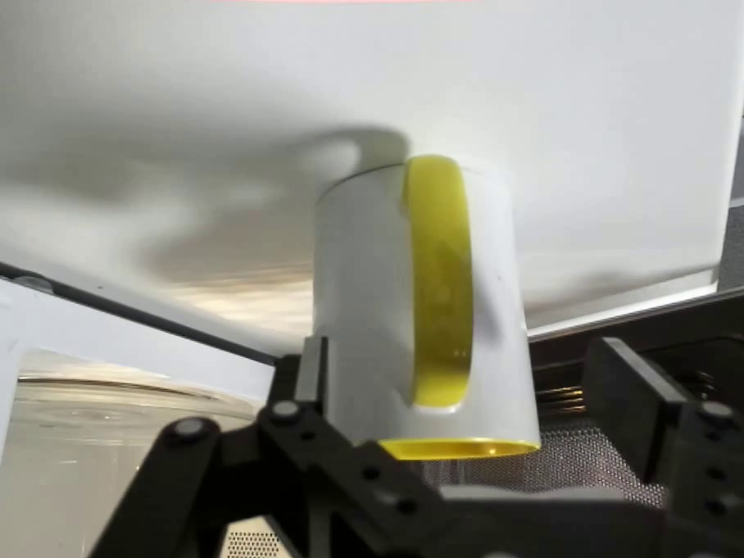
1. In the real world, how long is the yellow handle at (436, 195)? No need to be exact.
8 cm
